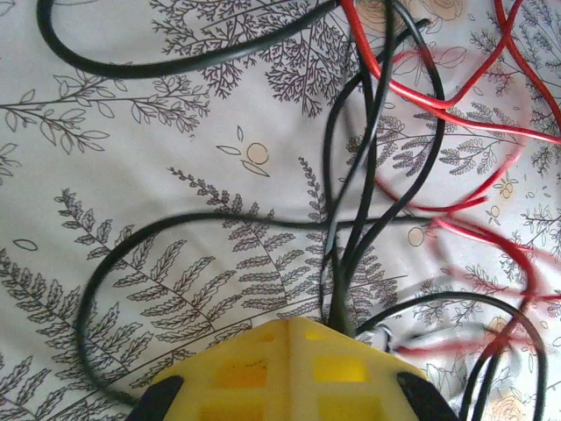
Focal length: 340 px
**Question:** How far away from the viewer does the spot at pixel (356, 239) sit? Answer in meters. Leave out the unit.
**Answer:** 0.125

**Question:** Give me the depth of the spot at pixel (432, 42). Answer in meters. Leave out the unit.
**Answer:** 0.152

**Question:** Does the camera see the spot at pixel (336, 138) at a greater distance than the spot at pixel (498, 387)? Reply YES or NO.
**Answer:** NO

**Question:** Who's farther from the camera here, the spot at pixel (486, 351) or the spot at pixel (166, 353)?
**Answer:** spot at pixel (486, 351)

